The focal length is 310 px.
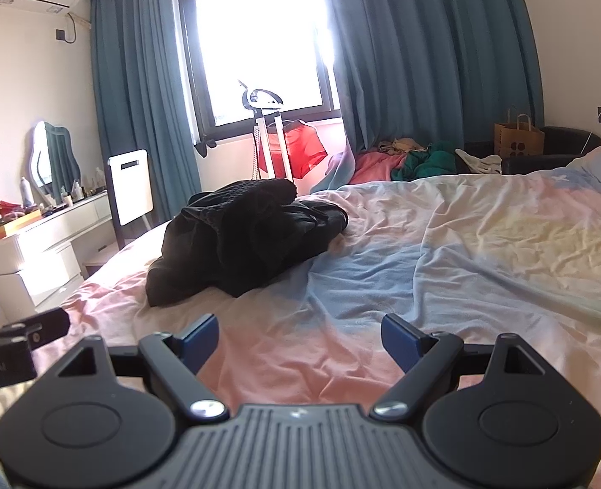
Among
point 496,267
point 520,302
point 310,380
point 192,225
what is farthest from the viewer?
point 192,225

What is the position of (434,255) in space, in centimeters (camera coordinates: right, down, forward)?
(22.0, 1.8, 48.5)

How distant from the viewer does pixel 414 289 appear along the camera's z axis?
1.320 feet

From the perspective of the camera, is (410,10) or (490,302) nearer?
(490,302)

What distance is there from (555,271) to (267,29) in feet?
7.241

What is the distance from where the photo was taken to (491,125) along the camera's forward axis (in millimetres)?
1671

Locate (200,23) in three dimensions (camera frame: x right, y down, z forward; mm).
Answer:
(-738, -1635, 1828)

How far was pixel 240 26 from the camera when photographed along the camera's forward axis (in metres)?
1.828

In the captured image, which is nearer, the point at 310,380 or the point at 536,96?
the point at 310,380

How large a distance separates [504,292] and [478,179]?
1.929ft

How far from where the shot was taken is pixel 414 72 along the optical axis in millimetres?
1643

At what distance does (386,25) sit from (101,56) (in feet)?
6.809

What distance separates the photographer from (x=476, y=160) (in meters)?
1.390

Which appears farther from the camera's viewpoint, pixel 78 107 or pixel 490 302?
pixel 78 107

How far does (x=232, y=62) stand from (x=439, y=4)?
146.0cm

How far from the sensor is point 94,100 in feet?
6.160

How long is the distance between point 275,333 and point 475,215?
1.766ft

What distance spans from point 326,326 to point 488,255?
0.317 m

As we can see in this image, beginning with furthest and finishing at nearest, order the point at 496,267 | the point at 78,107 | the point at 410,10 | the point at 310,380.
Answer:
the point at 78,107
the point at 410,10
the point at 496,267
the point at 310,380

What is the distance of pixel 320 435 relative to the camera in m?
0.050

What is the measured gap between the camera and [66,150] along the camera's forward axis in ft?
5.184

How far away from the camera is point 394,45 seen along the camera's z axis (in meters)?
1.569

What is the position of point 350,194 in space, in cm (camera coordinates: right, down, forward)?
(13.4, -13.3, 82.9)
